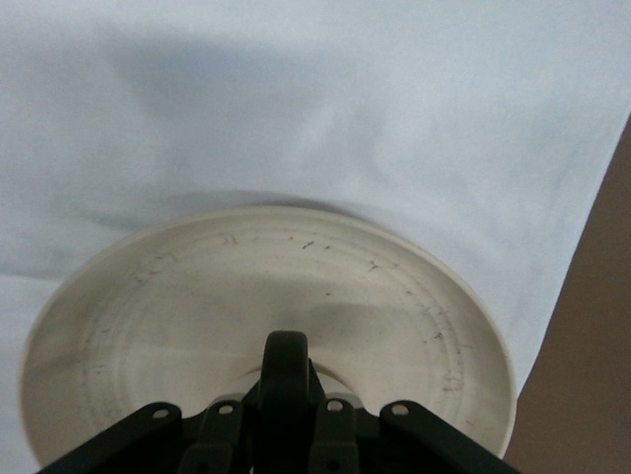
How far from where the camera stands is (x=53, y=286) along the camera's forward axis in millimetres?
174

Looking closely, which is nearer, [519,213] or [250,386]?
[250,386]

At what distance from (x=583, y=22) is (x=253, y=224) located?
148 mm

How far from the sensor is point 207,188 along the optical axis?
0.160m

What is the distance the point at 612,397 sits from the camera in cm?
22.0

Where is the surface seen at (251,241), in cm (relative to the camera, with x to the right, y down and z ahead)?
(-2.8, 0.1, 16.3)

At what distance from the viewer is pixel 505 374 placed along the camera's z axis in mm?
180

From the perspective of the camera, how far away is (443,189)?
0.538 ft

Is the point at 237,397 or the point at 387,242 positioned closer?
the point at 237,397

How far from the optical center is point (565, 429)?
0.228 meters

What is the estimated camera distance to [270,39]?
0.141 m

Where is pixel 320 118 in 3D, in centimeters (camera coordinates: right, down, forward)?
(0.1, -4.8, 15.2)

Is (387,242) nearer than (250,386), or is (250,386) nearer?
(250,386)

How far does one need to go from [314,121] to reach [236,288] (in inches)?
3.17

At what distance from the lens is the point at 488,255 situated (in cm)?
17.6

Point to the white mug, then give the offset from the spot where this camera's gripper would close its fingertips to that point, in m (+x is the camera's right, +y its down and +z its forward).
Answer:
(340, 389), offset (0.019, -0.008, -0.034)

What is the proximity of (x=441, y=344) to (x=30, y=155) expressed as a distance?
0.652 ft

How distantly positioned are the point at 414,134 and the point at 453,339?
0.099 m
